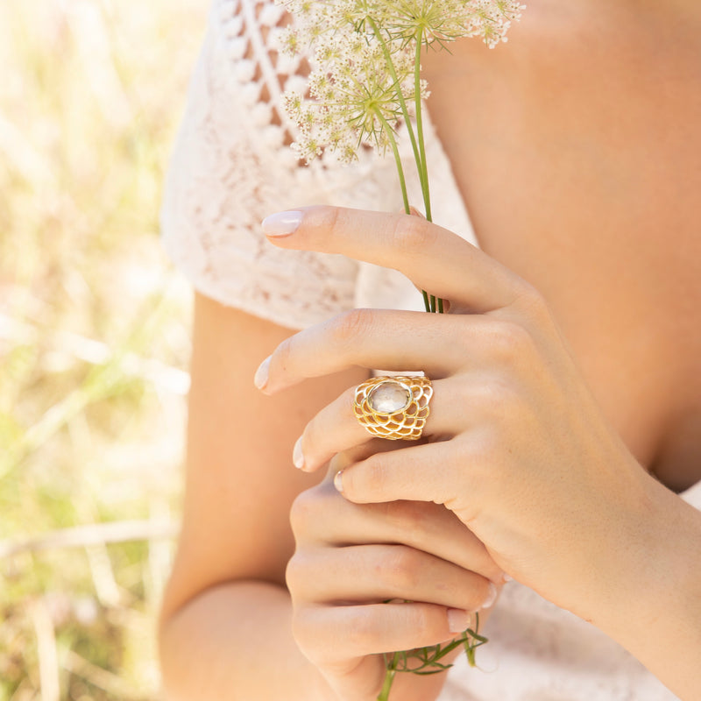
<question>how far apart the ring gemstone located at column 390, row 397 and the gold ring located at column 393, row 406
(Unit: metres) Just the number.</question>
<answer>0.003</answer>
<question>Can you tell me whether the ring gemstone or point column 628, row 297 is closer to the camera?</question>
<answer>ring gemstone</answer>
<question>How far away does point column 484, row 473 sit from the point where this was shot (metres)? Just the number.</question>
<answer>0.335</answer>
